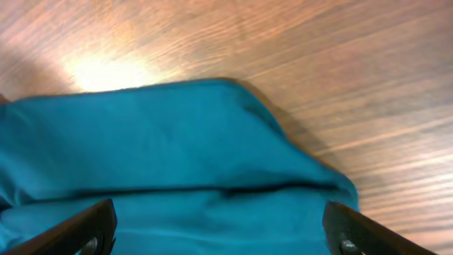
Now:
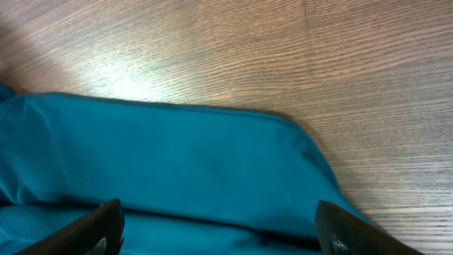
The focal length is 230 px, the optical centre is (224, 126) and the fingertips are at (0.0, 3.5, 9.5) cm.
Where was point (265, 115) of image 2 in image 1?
[212, 82]
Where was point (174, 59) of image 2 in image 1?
[129, 47]
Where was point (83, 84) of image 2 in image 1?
[56, 85]
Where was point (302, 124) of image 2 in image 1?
[245, 84]
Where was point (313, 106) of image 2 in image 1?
[251, 67]
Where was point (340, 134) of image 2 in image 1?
[278, 87]
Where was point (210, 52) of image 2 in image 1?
[157, 35]
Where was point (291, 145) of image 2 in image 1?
[237, 104]
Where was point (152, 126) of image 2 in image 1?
[121, 111]
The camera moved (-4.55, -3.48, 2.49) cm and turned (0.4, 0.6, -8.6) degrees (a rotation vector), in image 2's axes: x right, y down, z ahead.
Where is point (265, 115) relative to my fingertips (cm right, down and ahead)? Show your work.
Same point in image 1: (212, 82)
Lens distortion: small
Without the rotation = (212, 82) rotated by (-0.4, -0.6, 8.6) degrees = (216, 82)
Shift in x = 216 - 265 = -49 px
Pixels from centre = 216 - 224 = -8 px
Depth = (focal length · move right - pixels from centre · move ahead) / shift = (230 · (-4.55) - (-8) · 2.49) / (-49) = (-1046.5 - (-19.92)) / (-49) = -1026.58 / (-49) = 21.0 cm
Right of the camera = (x - centre x) · depth / focal length = (265 - 224) · 21.0 / 230 = 3.7 cm
Down from the camera = (y - centre y) · depth / focal length = (115 - 126) · 21.0 / 230 = -1.0 cm
From the fingertips = (right, down, depth) - fingertips = (3.7, -1.0, 21.0) - (0.0, 3.5, 9.5) = (3.7, -4.5, 11.5) cm
Between the fingers? no
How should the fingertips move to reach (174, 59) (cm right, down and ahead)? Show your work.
Same point in image 1: (129, 47)
Lens distortion: small
Without the rotation = (129, 47) rotated by (-0.4, -0.6, 8.6) degrees = (139, 35)
Shift in x = 139 - 174 = -35 px
Pixels from centre = 139 - 224 = -85 px
Depth = (focal length · move right - pixels from centre · move ahead) / shift = (230 · (-4.55) - (-85) · 2.49) / (-35) = (-1046.5 - (-211.65)) / (-35) = -834.85 / (-35) = 23.9 cm
Right of the camera = (x - centre x) · depth / focal length = (174 - 224) · 23.9 / 230 = -5.2 cm
Down from the camera = (y - centre y) · depth / focal length = (59 - 126) · 23.9 / 230 = -7.0 cm
From the fingertips = (right, down, depth) - fingertips = (-5.2, -7.0, 23.9) - (0.0, 3.5, 9.5) = (-5.2, -10.5, 14.4) cm
Between the fingers? no
